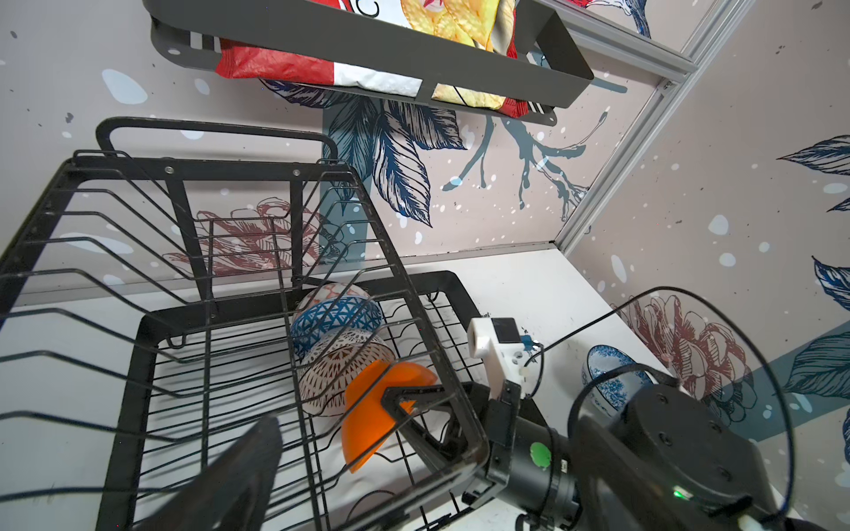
1. Distance between end-effector fingertips and the plain orange bowl @ (x=372, y=423)? Report lengths in cm. No need to be exact. Spell it out.
nineteen centimetres
